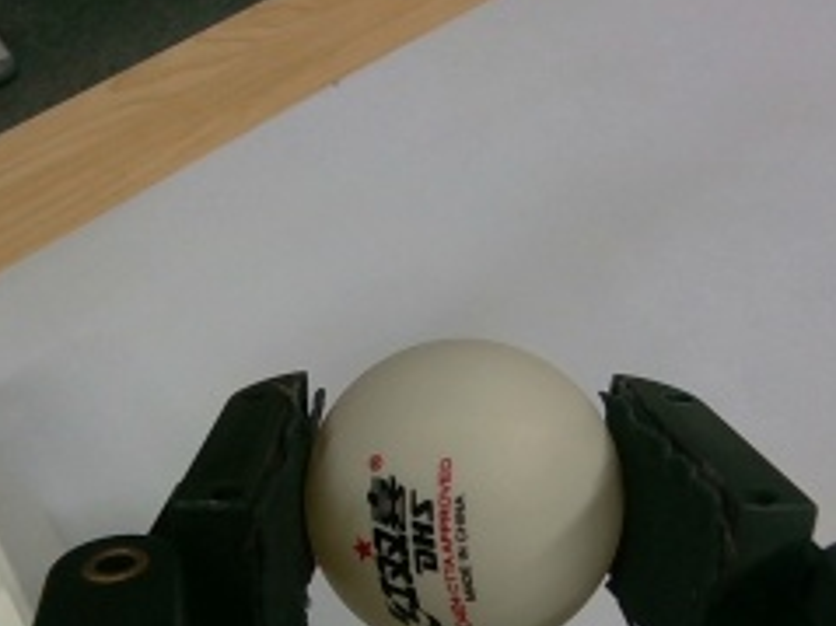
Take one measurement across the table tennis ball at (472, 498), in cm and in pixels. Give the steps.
Physical size ≈ 3.7 cm
Edges: (309, 498), (620, 498)
Apparent size = 620 − 309 = 311 px
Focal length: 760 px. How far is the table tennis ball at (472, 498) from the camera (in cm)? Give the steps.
Distance from the camera = focal length × physical size / apparent size = 760 × 3.7 / 311 = 9.0 cm
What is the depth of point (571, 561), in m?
0.09
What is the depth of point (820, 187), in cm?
34.4
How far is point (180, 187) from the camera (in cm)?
34.7
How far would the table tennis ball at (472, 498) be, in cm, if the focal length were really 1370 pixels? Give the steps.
Distance from the camera = focal length × physical size / apparent size = 1370 × 3.7 / 311 = 16.3 cm
